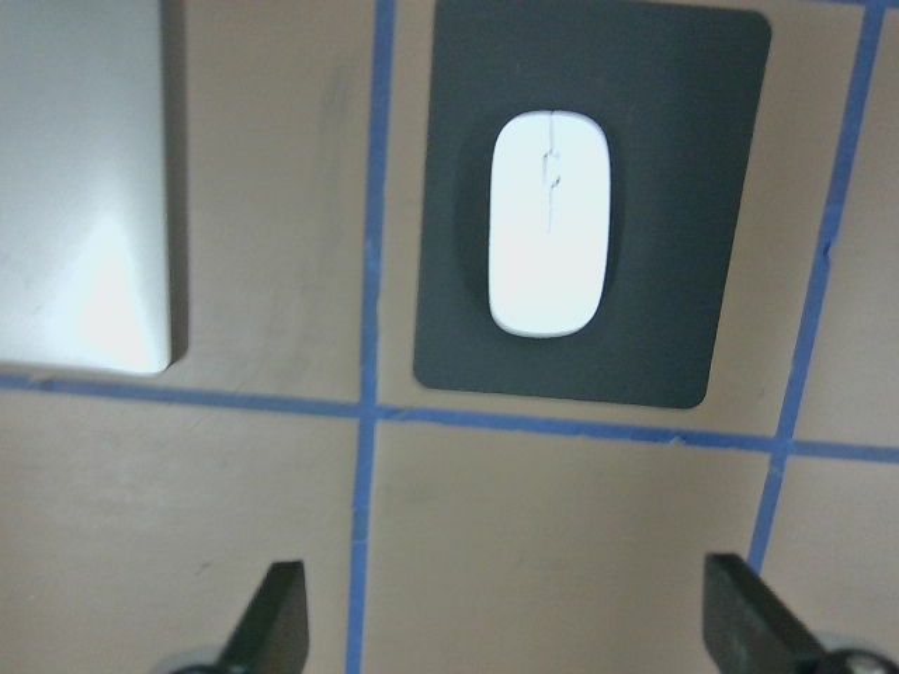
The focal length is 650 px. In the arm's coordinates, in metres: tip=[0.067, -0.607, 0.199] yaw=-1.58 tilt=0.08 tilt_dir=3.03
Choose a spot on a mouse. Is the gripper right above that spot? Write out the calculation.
Mouse: at (551, 172)
Spot straight below the gripper: (477, 372)
Offset right in the picture ≈ 0.036 m
Offset up in the picture ≈ 0.105 m
Picture right, in the arm's axes = (cos(yaw), sin(yaw)) = (cos(-1.58), sin(-1.58)) = (-0.009, -1.000)
Picture up, in the arm's axes = (-sin(yaw), cos(yaw)) = (1.000, -0.009)
Move = offset right × picture right + offset up × picture up = 0.036 × (-0.009, -1.000) + 0.105 × (1.000, -0.009) = (0.105, -0.037) m
New position = tip + move = (0.067, -0.607) + (0.105, -0.037) = (0.172, -0.644) m
Distance to move = √(0.105² + (-0.037)²) = 0.111 m
Lined up (within 0.02 m)? 0.111 ≥ 0.02, so no
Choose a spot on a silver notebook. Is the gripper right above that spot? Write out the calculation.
Silver notebook: at (82, 115)
Spot straight below the gripper: (477, 372)
Offset right in the picture ≈ -0.194 m
Offset up in the picture ≈ 0.140 m
Picture right, in the arm's axes = (cos(yaw), sin(yaw)) = (cos(-1.58), sin(-1.58)) = (-0.009, -1.000)
Picture up, in the arm's axes = (-sin(yaw), cos(yaw)) = (1.000, -0.009)
Move = offset right × picture right + offset up × picture up = -0.194 × (-0.009, -1.000) + 0.140 × (1.000, -0.009) = (0.142, 0.193) m
New position = tip + move = (0.067, -0.607) + (0.142, 0.193) = (0.209, -0.414) m
Distance to move = √(0.142² + 0.193²) = 0.240 m
Lined up (within 0.02 m)? 0.240 ≥ 0.02, so no
